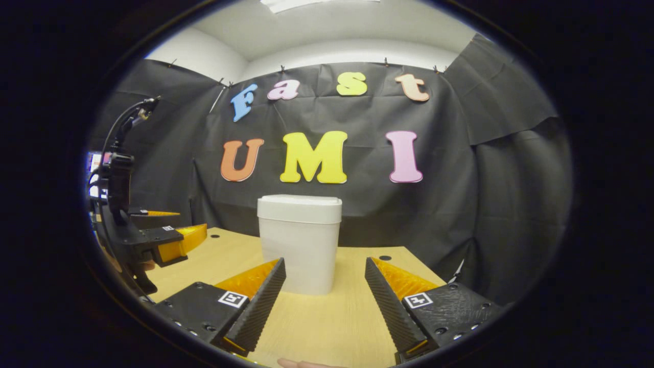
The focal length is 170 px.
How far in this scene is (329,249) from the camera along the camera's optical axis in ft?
1.162

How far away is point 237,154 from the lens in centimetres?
90.3

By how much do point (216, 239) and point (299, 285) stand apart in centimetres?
59.6

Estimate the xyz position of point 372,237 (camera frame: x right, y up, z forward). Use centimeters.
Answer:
(22.1, -28.0, 76.7)

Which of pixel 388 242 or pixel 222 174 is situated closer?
pixel 388 242

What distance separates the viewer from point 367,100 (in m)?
0.816

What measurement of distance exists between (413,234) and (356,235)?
29.5cm

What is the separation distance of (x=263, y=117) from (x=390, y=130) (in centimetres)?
77.5

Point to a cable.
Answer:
(119, 119)

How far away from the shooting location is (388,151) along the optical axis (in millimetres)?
762

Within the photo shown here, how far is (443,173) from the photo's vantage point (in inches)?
26.78

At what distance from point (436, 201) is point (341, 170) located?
520 mm

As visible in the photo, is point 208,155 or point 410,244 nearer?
point 410,244

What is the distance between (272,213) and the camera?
1.135 feet

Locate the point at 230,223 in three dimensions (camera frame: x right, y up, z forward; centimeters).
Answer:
(-62.6, -24.7, 88.2)

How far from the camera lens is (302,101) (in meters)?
0.877

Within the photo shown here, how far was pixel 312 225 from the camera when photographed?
34.2cm

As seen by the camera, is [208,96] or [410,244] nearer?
[410,244]
